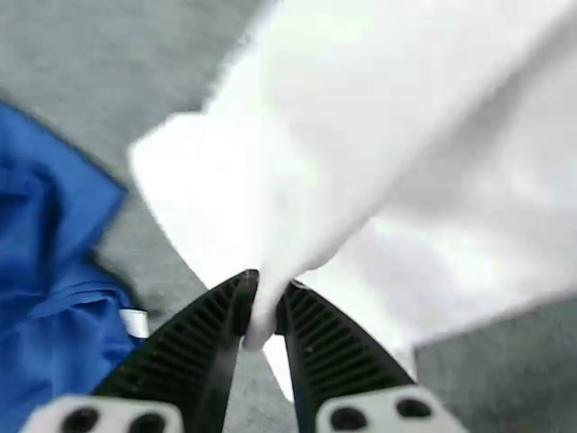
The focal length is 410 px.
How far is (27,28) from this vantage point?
196 mm

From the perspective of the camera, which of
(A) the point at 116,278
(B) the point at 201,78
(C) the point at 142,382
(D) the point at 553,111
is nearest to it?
(C) the point at 142,382

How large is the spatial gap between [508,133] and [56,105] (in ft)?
0.680

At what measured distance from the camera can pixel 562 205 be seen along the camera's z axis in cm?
17.1

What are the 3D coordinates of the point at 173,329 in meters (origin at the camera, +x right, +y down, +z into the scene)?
(-0.026, 0.029, 0.100)

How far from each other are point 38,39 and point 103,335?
14.8cm

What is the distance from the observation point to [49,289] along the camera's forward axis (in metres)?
0.201

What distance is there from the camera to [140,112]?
0.197 metres

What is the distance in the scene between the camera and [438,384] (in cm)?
20.6

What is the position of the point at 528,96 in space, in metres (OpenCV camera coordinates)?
(0.100, -0.046, 0.165)

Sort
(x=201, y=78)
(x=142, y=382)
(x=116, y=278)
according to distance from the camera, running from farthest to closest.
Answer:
1. (x=116, y=278)
2. (x=201, y=78)
3. (x=142, y=382)

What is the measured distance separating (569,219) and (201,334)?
0.161 meters

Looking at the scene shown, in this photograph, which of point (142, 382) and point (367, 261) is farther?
point (367, 261)

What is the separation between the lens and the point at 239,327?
11.5 centimetres

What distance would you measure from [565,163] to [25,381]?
28.1cm

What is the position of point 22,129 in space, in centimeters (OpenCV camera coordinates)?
(-12.7, -4.1, 20.4)

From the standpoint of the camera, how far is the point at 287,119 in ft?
0.597

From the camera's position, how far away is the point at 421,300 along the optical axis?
18.8cm

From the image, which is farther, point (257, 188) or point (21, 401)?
point (21, 401)

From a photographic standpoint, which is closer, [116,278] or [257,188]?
[257,188]

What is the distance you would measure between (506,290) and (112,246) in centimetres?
19.2

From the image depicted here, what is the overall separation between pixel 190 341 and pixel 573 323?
7.52 inches

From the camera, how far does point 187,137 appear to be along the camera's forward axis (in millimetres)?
196
